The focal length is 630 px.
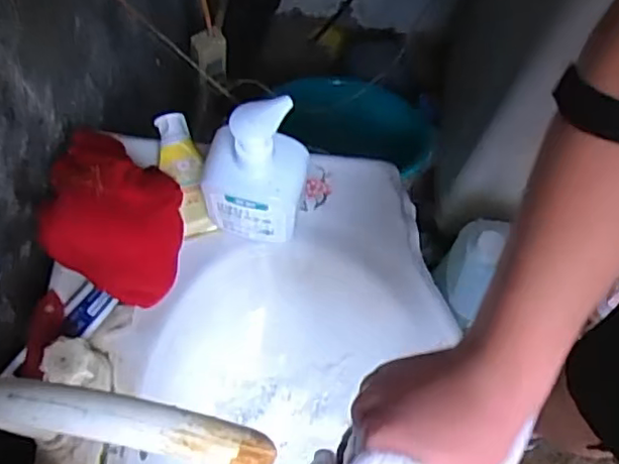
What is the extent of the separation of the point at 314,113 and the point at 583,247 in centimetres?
108.4

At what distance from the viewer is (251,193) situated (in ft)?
1.663

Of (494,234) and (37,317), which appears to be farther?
(494,234)

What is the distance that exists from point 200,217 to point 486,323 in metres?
0.337

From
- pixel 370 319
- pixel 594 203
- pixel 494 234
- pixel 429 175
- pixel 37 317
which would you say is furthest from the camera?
pixel 429 175

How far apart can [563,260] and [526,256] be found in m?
0.019

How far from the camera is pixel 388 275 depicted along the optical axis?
614 mm

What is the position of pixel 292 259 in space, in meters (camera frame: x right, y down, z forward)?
(-0.017, 0.027, 0.623)

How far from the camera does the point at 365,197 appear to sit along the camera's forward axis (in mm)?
643

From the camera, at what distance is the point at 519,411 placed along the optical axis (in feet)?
1.146

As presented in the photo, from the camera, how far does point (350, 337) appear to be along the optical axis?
2.113 ft

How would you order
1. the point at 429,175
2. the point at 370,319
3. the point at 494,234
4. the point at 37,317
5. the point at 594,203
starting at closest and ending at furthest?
1. the point at 594,203
2. the point at 37,317
3. the point at 370,319
4. the point at 494,234
5. the point at 429,175

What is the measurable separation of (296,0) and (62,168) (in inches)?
43.18

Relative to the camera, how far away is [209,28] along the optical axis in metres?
1.029

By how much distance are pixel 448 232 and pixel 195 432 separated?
3.860 feet

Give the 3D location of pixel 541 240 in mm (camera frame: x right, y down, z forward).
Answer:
(126, 5, 343)

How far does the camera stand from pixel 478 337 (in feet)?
1.174

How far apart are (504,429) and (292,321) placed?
1.097 feet

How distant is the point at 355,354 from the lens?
658mm

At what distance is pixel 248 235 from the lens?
0.599 metres

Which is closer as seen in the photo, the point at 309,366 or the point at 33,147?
the point at 33,147

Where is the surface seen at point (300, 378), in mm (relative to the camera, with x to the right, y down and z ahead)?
(-10, 155, 665)

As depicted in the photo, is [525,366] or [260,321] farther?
[260,321]
